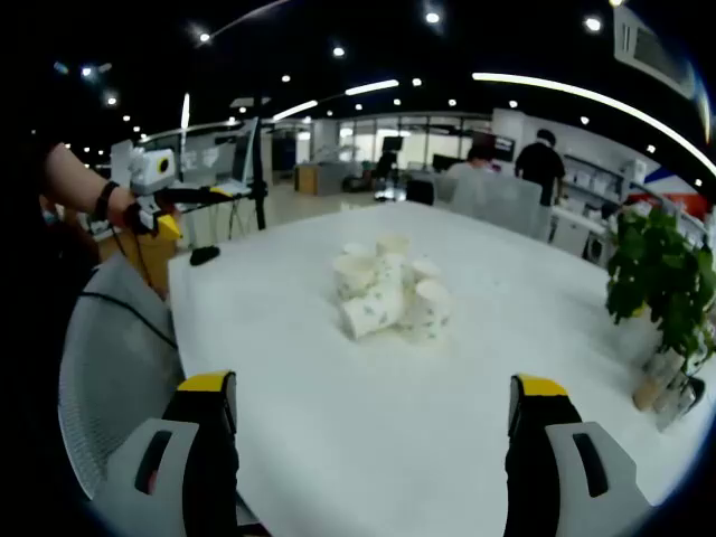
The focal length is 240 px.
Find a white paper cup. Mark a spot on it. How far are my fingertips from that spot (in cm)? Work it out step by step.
Where the fingertips would meet: at (389, 369), depth: about 12.8 cm
White paper cup: at (349, 276), depth: about 35.9 cm
Forward = object depth - fingertip depth = 35.9 - 12.8 = 23.1 cm
Right of the fingertips: about -4.2 cm
Down from the fingertips: about -4.9 cm
Distance = sqrt(forward^2 + right^2 + down^2) = sqrt(23.1^2 + (-4.2)^2 + (-4.9)^2) = 24.0 cm
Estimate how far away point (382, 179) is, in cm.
525.9
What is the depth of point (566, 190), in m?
2.86
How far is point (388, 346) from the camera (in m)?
0.33
